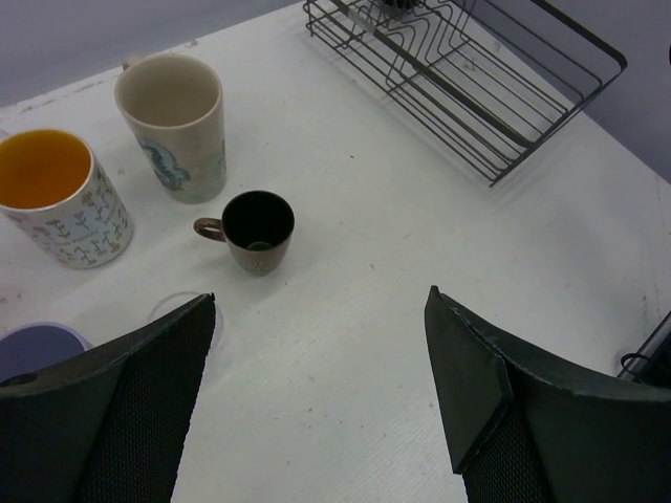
[request] Would the cream mug @ column 169, row 94 remain out ahead of the end effector after it moves 200 mm forward? (yes/no)
[reply] yes
[request] In the photo, does the cream mug @ column 169, row 94 appear to the left of the hand? (yes/no)
[reply] yes
